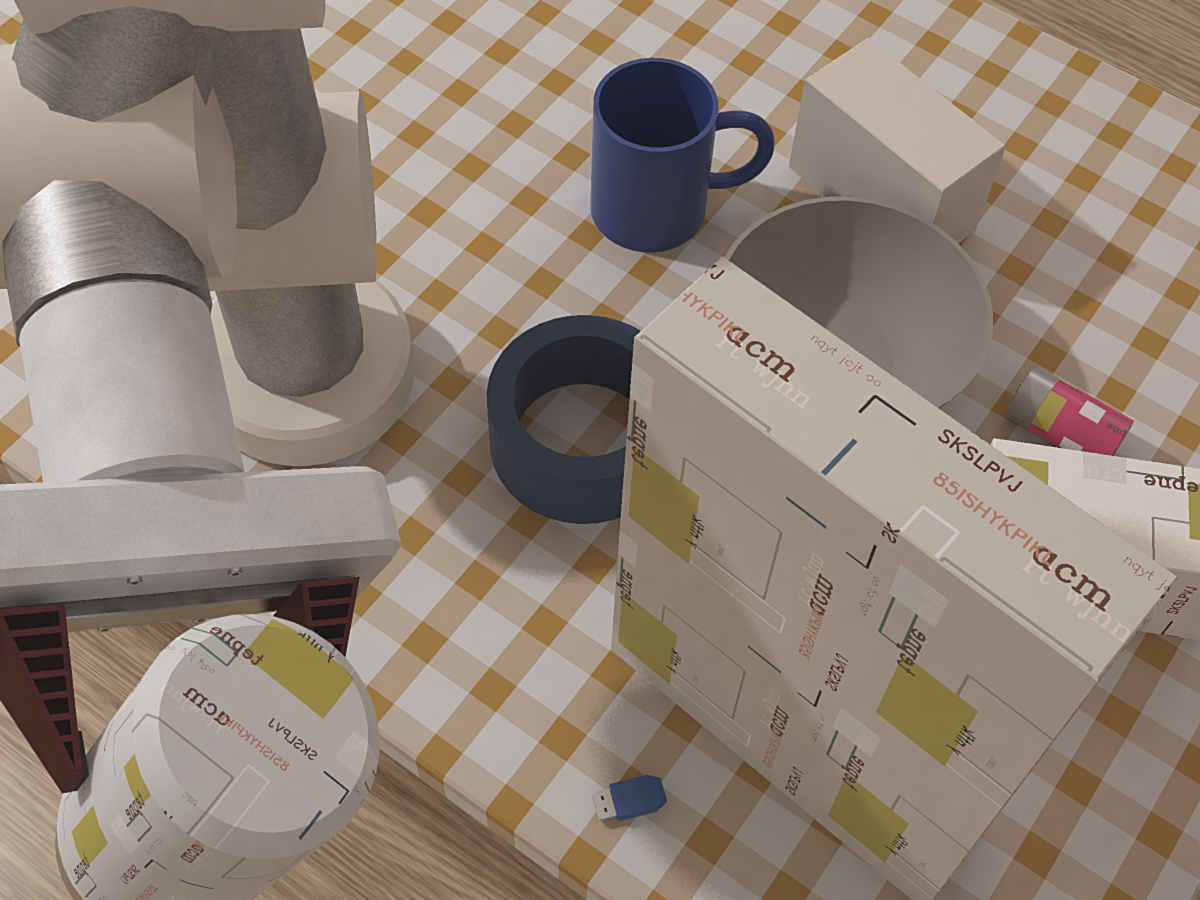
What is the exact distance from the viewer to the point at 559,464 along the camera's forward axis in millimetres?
825

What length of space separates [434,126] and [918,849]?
53.8 cm

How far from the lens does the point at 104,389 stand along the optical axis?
1.768 ft

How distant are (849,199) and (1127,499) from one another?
23.6cm

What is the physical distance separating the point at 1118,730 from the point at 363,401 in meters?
0.426

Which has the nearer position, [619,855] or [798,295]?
[619,855]

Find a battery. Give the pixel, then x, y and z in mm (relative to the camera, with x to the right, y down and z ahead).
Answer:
(1067, 415), at (254, -19, 869)

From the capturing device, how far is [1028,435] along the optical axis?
2.946 ft

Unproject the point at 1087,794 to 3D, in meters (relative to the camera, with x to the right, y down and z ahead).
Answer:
(0.241, 0.171, 0.792)

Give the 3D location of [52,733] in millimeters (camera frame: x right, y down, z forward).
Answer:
(-170, 88, 496)

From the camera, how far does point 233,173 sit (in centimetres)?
65.5

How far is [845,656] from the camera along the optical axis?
2.087 ft

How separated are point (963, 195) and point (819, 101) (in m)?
0.099

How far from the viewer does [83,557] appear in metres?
0.509

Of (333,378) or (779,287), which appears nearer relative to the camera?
(333,378)

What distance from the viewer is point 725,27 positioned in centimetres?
105.3

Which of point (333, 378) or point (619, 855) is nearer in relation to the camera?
point (619, 855)

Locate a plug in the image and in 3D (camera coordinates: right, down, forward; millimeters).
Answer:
[630,798], at (15, 169, 778)

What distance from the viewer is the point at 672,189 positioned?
0.910m
